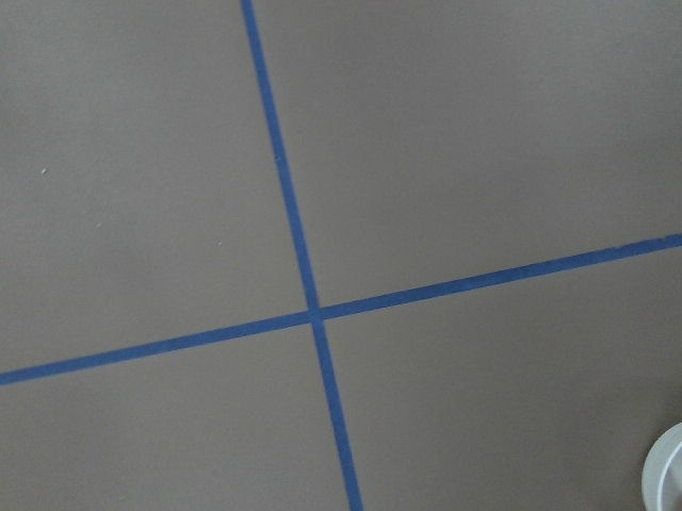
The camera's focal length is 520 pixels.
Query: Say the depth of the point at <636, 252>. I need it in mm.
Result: Approx. 388 mm.
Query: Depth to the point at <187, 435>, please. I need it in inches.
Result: Approx. 16.2 in.
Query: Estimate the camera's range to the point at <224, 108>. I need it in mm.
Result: Approx. 431 mm.
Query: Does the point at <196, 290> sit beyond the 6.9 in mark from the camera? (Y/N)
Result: Y.
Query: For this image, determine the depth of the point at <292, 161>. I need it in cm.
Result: Approx. 42.2 cm.
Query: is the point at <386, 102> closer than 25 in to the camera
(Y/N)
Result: Y.
